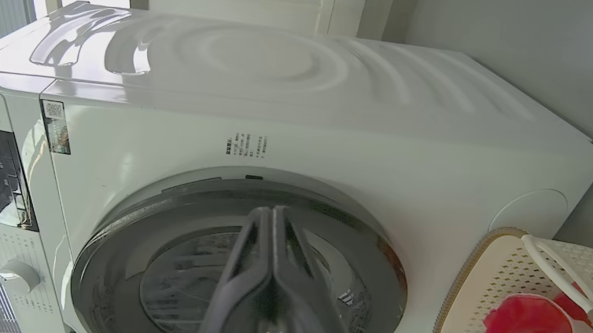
Find the real distance, not the image one, between the surface at (390,60) and the surface at (106,184). Reply in plain English.
0.444 m
Depth reading at the surface at (92,301)? Reply in plain English.
About 0.458 m from the camera.
Depth difference? the surface at (390,60) vs. the surface at (229,169). Reply in plain English.
About 0.184 m.
what is distance between the surface at (229,169) and the surface at (359,135)
Reply in plain English.
Estimated: 0.144 m.
Calculate the distance from the surface at (2,245) to the surface at (92,301). Reply in plain English.
approx 0.131 m
What depth does the camera see the surface at (359,135) at? Reply in plain English.
The surface at (359,135) sits about 0.414 m away.
From this vantage point, how far off is the surface at (2,245)? Reply in plain English.
The depth is 0.441 m.
What's the z-distance of the surface at (430,126) from the camera? Reply in plain English.
Close to 0.438 m.
